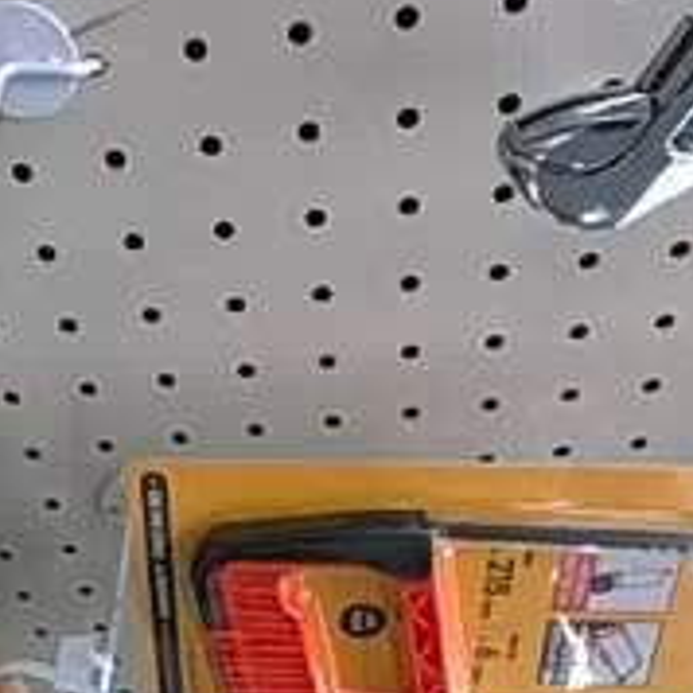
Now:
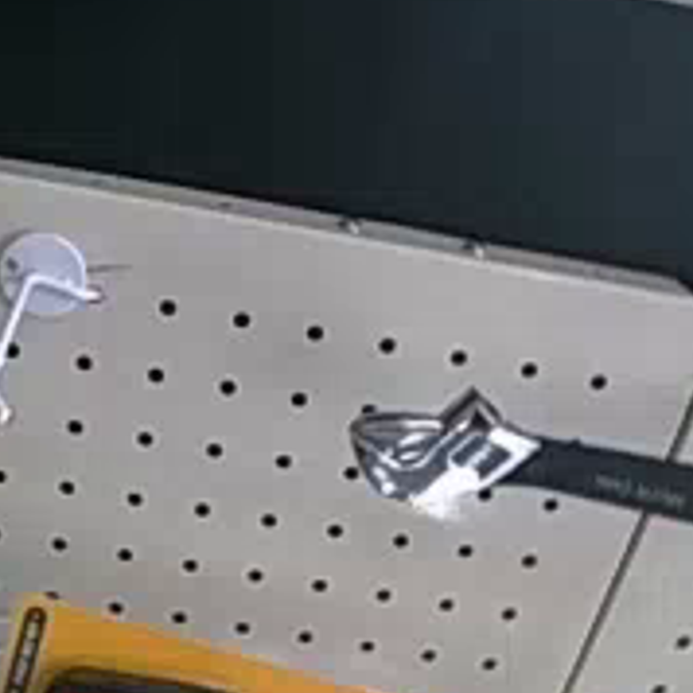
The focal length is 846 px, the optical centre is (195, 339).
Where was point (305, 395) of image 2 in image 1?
[415, 109]
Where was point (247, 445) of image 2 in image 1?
[355, 200]
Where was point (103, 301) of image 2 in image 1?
[106, 70]
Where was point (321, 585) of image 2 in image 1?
[496, 341]
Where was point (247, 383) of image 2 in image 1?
[332, 118]
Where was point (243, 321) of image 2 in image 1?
[302, 34]
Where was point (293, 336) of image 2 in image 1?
[378, 33]
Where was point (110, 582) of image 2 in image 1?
[238, 407]
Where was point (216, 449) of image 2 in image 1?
[317, 216]
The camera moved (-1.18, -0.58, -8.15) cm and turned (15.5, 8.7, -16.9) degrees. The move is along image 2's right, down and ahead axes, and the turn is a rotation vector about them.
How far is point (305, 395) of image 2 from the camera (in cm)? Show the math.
In image 1: (415, 109)
Lens distortion: small
Without the rotation = (415, 109) rotated by (-15.5, -8.7, 16.9) degrees = (300, 395)
Disparity in x = 300 - 305 = -5 px, too small to triangulate
Depth: about 34.0 cm
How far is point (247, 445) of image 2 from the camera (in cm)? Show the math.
In image 1: (355, 200)
Lens distortion: small
Without the rotation = (355, 200) rotated by (-15.5, -8.7, 16.9) degrees = (225, 461)
Disparity in x = 225 - 247 = -22 px
Pixels from centre = 225 - 195 = 30 px
Depth = (focal length * move right - pixels from centre * move ahead) / disparity = (846 * (-1.18) - 30 * (-8.15)) / (-22) = (-998.28 - (-244.5)) / (-22) = -753.78 / (-22) = 34.3 cm
